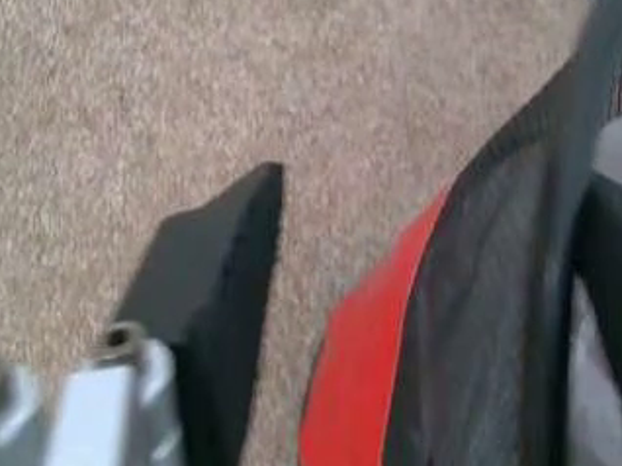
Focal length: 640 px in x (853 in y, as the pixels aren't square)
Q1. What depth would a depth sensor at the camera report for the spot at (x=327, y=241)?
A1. About 373 millimetres

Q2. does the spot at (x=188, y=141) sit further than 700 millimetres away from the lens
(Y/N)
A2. N

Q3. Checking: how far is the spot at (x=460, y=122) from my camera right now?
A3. About 410 millimetres

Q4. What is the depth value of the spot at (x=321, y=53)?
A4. About 396 millimetres

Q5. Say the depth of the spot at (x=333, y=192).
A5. About 379 millimetres

